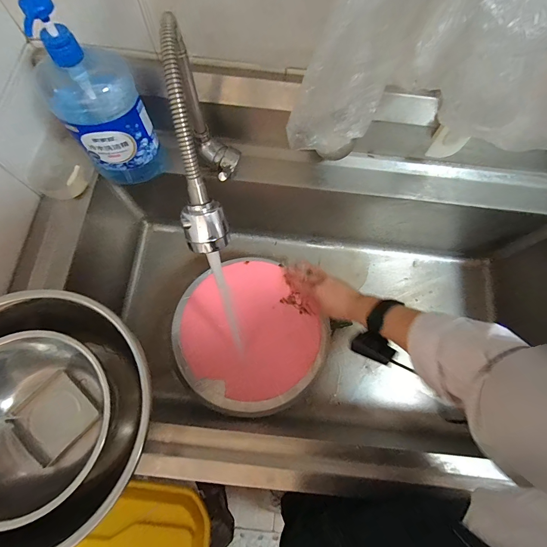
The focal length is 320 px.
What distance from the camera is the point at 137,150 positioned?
0.50 metres

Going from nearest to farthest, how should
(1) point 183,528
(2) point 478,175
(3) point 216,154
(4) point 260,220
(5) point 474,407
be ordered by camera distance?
(5) point 474,407
(3) point 216,154
(2) point 478,175
(1) point 183,528
(4) point 260,220

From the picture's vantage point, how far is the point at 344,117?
0.29 metres

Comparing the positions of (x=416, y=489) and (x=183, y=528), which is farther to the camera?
(x=183, y=528)

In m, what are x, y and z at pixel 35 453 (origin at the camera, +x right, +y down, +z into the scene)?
(-0.322, 0.243, 0.431)

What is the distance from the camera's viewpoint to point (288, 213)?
2.802ft

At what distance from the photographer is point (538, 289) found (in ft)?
2.05

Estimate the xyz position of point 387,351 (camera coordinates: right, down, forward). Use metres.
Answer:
(0.175, 0.118, 0.485)

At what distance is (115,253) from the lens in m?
0.67

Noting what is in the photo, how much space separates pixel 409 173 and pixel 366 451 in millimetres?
475

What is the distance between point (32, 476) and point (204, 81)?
2.103ft

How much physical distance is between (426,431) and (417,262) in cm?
36.9

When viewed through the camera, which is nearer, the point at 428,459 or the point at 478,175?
the point at 428,459

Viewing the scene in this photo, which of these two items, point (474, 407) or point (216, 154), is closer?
point (474, 407)

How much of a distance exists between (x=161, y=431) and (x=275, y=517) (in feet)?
2.77

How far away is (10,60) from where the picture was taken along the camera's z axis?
17.70 inches

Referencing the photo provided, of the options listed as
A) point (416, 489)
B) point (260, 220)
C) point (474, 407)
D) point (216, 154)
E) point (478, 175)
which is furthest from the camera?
point (260, 220)

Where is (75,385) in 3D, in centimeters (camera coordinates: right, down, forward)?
(-28.2, 15.9, 45.6)

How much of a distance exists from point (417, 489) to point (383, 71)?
50.7 cm

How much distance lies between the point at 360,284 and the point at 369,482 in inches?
16.82

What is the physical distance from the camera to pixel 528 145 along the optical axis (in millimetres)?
280

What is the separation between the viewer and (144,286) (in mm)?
731

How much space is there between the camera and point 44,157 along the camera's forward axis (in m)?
0.54
